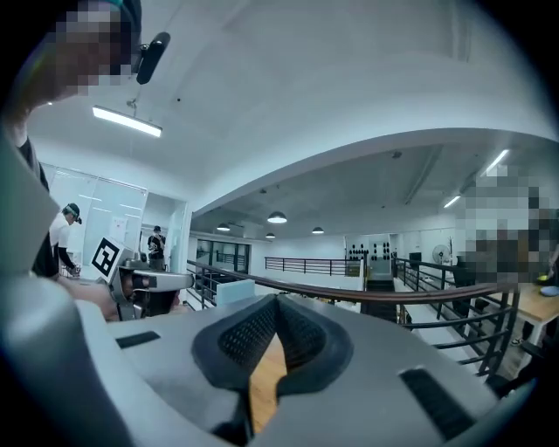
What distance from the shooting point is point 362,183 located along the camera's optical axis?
366.6cm

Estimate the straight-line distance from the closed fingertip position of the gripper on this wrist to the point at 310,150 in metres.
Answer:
1.36

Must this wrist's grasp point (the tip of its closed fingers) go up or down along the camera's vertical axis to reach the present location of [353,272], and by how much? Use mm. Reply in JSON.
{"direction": "down", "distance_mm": 2237}

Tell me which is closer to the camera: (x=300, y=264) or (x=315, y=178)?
(x=315, y=178)

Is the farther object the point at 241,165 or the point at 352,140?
the point at 241,165

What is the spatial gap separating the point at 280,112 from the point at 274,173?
1065mm

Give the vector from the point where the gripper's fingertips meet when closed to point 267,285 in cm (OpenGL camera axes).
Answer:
(-11.0, -51.5, -115.4)

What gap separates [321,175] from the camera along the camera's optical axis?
11.596 ft

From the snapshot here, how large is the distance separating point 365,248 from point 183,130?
8.81m

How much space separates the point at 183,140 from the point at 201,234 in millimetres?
3953

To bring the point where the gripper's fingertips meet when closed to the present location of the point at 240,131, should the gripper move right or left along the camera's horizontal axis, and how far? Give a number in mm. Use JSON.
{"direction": "left", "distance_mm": 734}

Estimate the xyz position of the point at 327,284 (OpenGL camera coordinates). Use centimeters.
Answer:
(246.6, -288.0, -629.8)

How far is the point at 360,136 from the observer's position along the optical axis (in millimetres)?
873

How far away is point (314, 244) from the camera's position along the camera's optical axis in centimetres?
710.2

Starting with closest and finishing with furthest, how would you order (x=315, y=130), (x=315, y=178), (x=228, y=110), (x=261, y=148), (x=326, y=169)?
(x=315, y=130) → (x=261, y=148) → (x=228, y=110) → (x=326, y=169) → (x=315, y=178)

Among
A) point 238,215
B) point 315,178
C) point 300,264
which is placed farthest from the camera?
point 300,264

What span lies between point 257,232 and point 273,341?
6083mm

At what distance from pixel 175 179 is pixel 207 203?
1.16 m

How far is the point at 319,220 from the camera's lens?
21.708 feet

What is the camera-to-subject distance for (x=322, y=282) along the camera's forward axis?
21.109 feet

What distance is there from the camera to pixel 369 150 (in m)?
0.93

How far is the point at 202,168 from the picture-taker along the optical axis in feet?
9.62

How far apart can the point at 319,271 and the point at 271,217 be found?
4773mm

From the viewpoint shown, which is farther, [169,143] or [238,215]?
[238,215]

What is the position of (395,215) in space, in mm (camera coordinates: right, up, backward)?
(5015, 577, -4615)

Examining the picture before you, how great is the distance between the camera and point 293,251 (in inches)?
300.54

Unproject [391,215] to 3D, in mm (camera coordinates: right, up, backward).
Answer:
(4888, 580, -4704)
